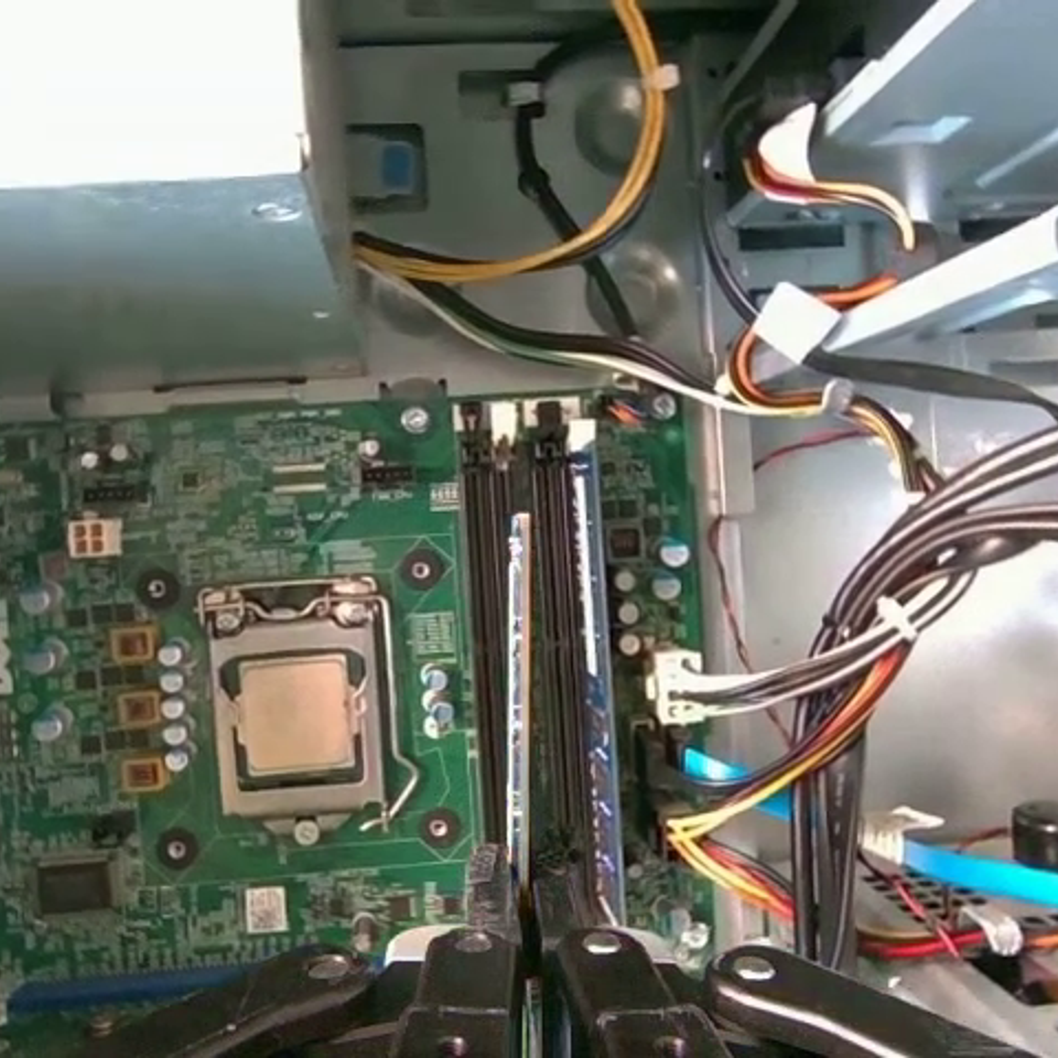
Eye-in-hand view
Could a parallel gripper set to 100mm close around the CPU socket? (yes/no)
Yes.
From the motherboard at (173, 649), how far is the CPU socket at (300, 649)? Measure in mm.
35mm.
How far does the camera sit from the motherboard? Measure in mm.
243mm.
